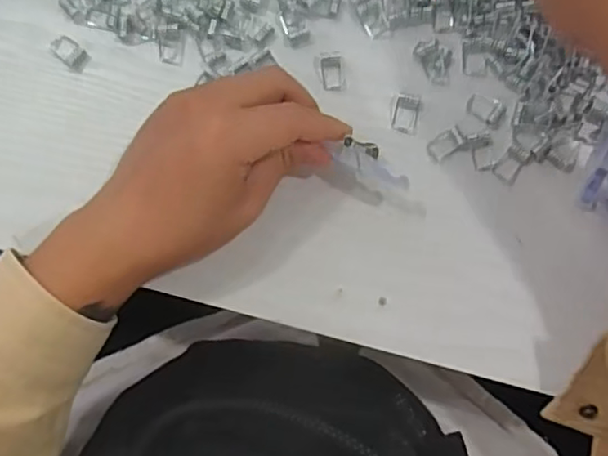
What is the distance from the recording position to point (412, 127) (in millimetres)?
396

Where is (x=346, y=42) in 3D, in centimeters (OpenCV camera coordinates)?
(2.7, -11.6, 40.2)

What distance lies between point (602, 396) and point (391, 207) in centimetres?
16.3

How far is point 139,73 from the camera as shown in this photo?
403 millimetres

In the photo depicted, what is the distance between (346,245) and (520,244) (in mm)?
104

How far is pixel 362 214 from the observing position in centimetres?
39.1

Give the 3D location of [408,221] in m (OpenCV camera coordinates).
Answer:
(0.063, -0.004, 0.390)

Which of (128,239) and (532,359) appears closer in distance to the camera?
(128,239)

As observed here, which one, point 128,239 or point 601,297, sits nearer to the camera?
point 128,239

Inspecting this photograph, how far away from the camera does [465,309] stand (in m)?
0.39

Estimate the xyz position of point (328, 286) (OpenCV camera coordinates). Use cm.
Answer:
(1.5, 3.5, 38.7)

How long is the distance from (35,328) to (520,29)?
0.33 meters

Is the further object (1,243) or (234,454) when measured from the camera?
(1,243)

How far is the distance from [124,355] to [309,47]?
269 mm

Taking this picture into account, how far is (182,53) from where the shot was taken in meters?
0.40

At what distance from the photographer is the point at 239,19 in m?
0.40

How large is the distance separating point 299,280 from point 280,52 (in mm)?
142

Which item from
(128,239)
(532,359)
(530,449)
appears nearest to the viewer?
(128,239)

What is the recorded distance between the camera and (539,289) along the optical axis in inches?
15.07

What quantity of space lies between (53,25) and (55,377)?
219 mm

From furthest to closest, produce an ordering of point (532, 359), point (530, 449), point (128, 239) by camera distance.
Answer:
point (530, 449) > point (532, 359) > point (128, 239)

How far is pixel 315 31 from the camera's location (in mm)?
402

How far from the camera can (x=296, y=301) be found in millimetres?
387
